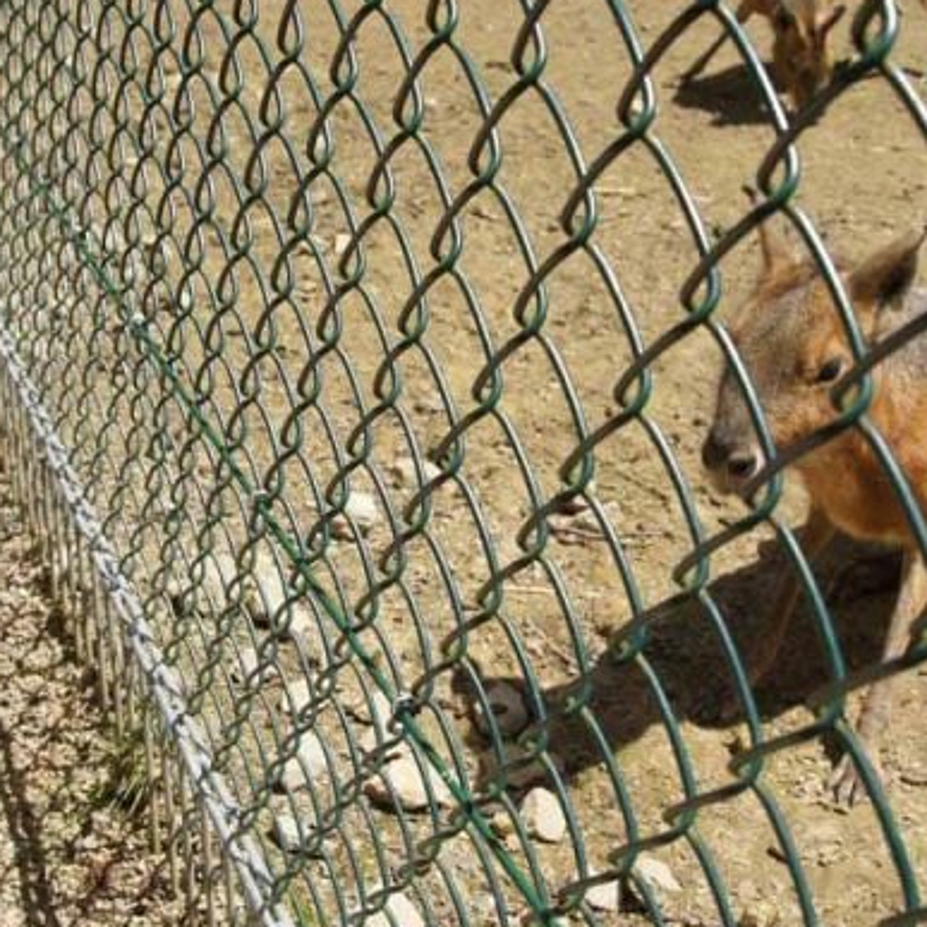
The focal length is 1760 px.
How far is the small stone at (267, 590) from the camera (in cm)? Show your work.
Edges: (268, 555), (271, 626)
True span ≈ 12.5 cm
Span in pixels = sqrt((271 - 268)^2 + (626 - 555)^2) = 71 px
Depth = focal length * true span / span in pixels = 1760 * 12.5 / 71 = 309.9 cm
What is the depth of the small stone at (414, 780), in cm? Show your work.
Edges: (363, 783), (448, 783)
True span ≈ 13.0 cm
Span in pixels = 448 - 363 = 85 px
Depth = focal length * true span / span in pixels = 1760 * 13.0 / 85 = 269.2 cm
